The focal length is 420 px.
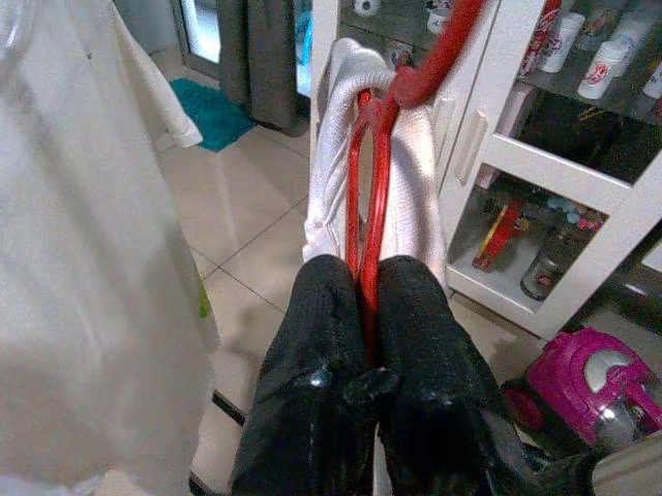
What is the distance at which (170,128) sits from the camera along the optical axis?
46.0 centimetres

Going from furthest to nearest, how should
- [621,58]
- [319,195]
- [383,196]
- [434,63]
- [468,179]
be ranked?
[468,179], [621,58], [319,195], [383,196], [434,63]

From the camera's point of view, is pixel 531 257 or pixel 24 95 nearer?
pixel 24 95

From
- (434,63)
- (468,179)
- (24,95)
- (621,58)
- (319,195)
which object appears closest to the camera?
(434,63)

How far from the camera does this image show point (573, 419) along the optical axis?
75.5cm

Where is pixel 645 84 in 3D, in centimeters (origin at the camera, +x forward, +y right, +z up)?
(66.8, 50.6, 25.5)

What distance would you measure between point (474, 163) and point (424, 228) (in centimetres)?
78.8

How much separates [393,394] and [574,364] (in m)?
0.879

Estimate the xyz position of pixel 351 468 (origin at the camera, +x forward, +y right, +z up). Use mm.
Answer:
(58, 3, -31)

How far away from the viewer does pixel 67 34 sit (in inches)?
11.78

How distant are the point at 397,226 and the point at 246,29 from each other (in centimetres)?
138.0

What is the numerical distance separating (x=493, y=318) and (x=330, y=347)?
108.7 centimetres

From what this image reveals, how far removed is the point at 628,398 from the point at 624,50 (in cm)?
58.4

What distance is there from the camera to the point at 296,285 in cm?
8.3

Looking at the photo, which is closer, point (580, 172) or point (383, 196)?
point (383, 196)

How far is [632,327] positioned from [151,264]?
112.0 cm

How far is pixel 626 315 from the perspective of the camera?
1042mm

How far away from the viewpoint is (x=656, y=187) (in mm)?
669

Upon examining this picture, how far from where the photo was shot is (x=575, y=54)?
725mm

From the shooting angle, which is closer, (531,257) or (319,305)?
(319,305)

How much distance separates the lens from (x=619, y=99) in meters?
0.682

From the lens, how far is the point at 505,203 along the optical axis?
0.932m

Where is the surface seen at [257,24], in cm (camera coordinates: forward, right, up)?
(124.2, -21.4, 65.1)
